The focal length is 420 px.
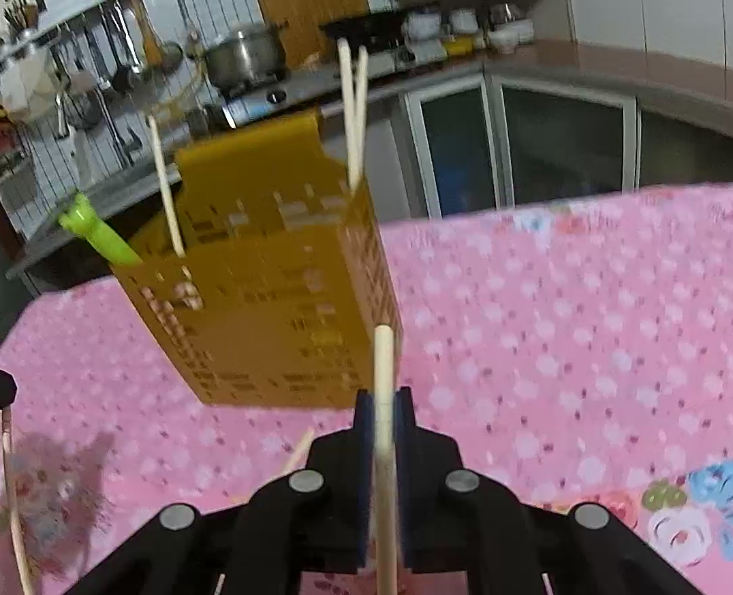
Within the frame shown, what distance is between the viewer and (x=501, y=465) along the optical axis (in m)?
0.208

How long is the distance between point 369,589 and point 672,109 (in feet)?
3.298

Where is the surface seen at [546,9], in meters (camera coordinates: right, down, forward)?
(0.746, -1.212, 1.341)

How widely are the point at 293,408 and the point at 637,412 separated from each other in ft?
0.729

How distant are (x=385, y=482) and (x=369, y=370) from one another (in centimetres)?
12.7

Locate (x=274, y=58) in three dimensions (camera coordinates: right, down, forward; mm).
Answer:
(-276, -700, 1073)

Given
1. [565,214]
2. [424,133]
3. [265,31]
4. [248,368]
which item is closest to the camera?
[248,368]

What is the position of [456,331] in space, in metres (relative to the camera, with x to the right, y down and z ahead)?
(0.065, 0.024, 0.297)

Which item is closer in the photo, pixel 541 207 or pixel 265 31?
pixel 541 207

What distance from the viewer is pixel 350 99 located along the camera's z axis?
8.68 inches

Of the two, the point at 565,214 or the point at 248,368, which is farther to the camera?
the point at 565,214

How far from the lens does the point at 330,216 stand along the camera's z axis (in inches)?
10.50

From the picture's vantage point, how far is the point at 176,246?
10.95 inches

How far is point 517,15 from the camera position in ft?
4.585

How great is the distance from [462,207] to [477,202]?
0.222ft

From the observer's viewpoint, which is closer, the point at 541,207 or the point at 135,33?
the point at 541,207

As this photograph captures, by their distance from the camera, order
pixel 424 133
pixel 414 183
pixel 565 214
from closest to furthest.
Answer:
pixel 565 214 < pixel 424 133 < pixel 414 183

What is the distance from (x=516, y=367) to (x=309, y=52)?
1.560 metres

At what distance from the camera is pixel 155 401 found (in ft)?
1.021

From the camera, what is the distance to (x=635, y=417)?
20.2 cm

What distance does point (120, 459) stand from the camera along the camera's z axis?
0.268 metres

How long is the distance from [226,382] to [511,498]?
239 mm

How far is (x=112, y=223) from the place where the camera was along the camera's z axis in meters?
0.972
